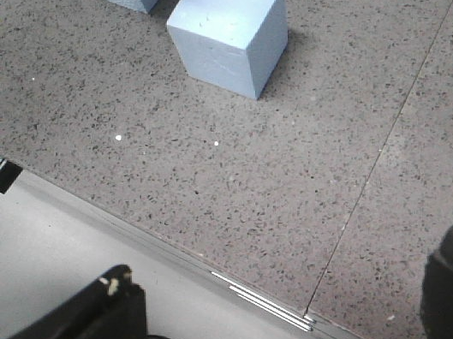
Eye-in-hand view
### How far from the tips of my gripper is the block at column 227, row 26 (m)? Leave out the unit.
0.203

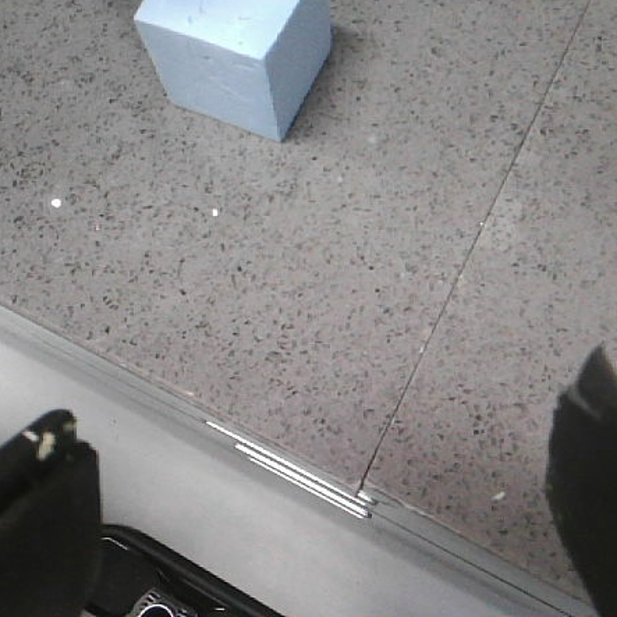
### How far from the tips of my gripper is the block (m)? Leave out the unit.
0.204

